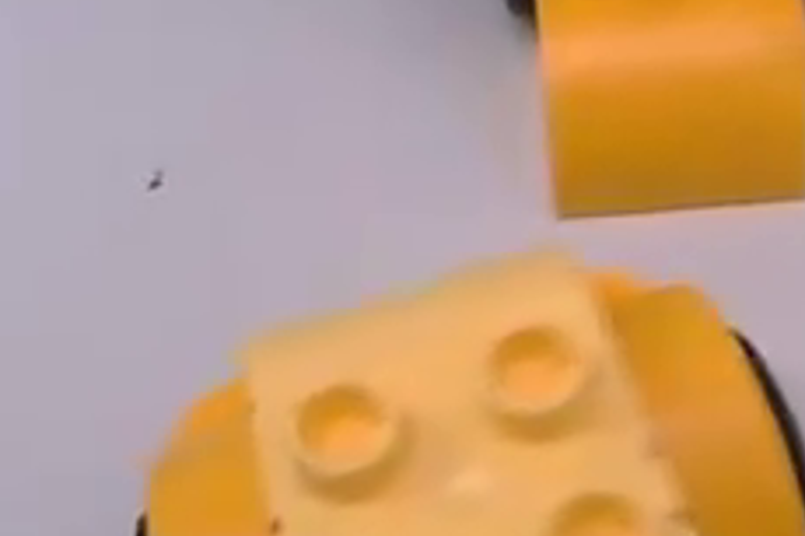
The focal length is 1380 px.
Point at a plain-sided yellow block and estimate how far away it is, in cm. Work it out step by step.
Location: (670, 1)
Opposite edges: (540, 28), (802, 6)
Size in pixels = √((802 − 540)² + (28 − 6)²) = 263 px
True size ≈ 3.2 cm
Depth = focal length × true size / size in pixels = 1380 × 3.2 / 263 = 16.8 cm
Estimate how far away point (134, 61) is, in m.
0.20
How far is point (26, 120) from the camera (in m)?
0.20
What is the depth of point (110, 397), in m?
0.17
